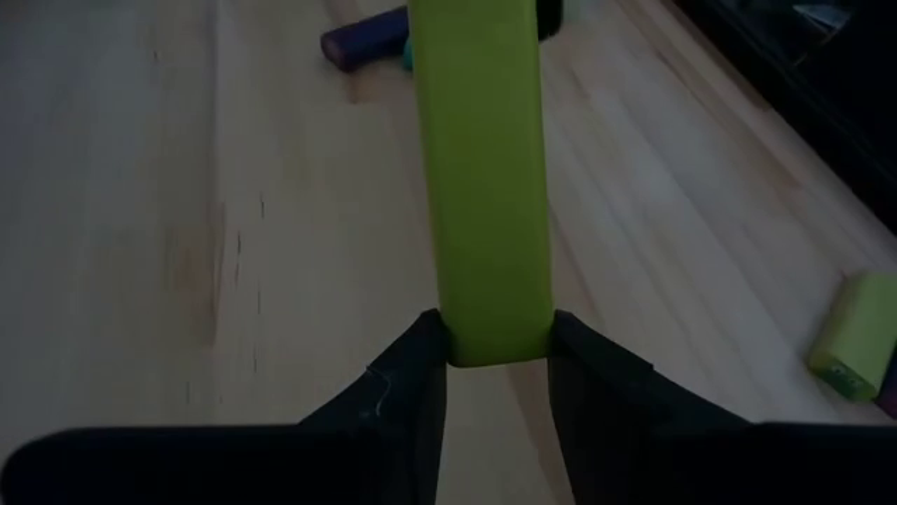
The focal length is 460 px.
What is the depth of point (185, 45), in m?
0.265
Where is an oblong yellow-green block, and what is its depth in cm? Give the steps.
Position in the image: (474, 44)
Endpoints: (427, 184), (545, 177)
Size in pixels = sqrt((545 - 427)**2 + (184 - 177)**2) = 118 px
True size ~ 2.3 cm
Depth = focal length * true size / size in pixels = 460 * 2.3 / 118 = 9.0 cm
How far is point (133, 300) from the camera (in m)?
0.175
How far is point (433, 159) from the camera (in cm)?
8.9
